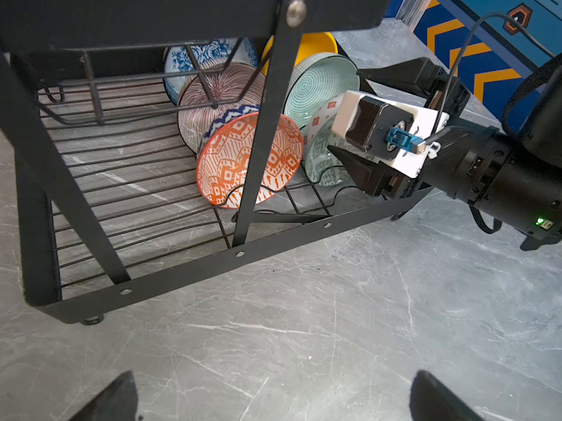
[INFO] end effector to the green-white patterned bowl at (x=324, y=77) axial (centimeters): 33.8
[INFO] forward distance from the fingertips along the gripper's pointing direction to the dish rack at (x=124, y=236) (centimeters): 20.3
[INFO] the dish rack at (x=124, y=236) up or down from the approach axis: down
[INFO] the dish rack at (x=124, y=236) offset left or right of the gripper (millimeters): 155 to the left
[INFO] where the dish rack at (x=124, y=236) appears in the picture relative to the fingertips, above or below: above
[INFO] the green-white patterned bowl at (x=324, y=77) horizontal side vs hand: right
